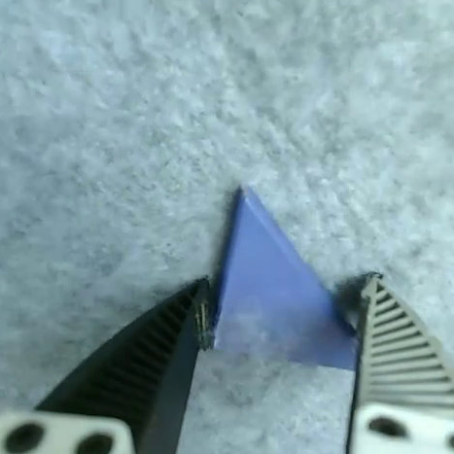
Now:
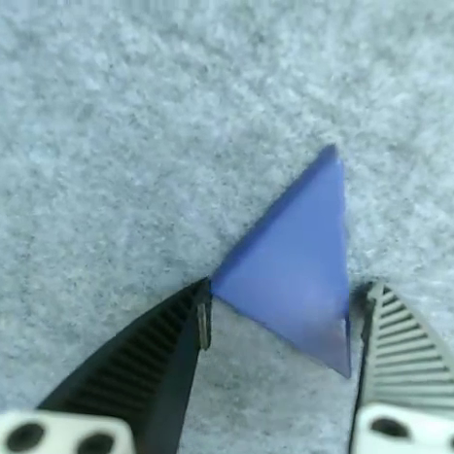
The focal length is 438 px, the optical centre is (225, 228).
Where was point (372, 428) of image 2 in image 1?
on the gripper
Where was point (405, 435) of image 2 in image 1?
on the gripper
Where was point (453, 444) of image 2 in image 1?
on the gripper
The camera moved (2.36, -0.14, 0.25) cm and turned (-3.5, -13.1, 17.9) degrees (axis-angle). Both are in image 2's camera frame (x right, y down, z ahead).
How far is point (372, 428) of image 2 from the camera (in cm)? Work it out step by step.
Match in image 1: it moves with the camera, so can't triangulate
Depth ~ 7.4 cm
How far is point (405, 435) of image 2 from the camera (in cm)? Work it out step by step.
Match in image 1: it moves with the camera, so can't triangulate
Depth ~ 7.2 cm
